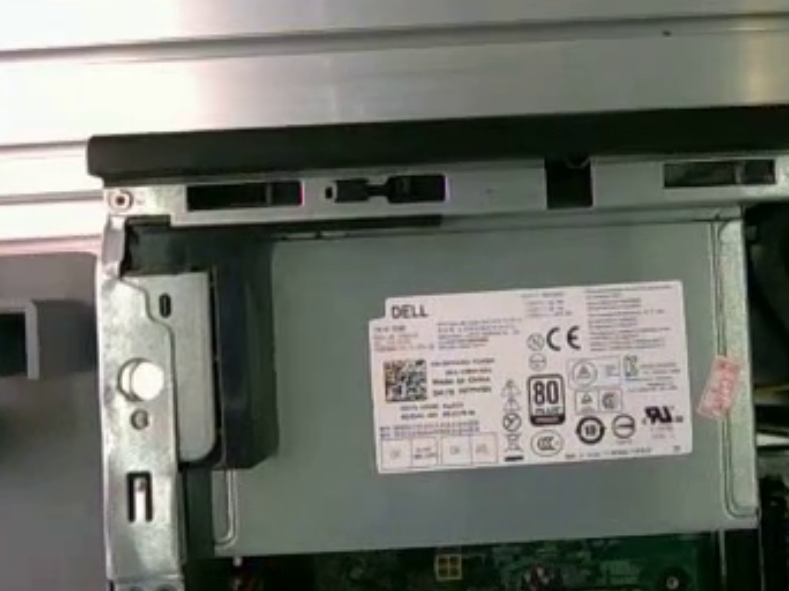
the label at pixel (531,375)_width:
4.2 centimeters
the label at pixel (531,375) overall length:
7.6 centimeters
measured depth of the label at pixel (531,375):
22.2 centimeters
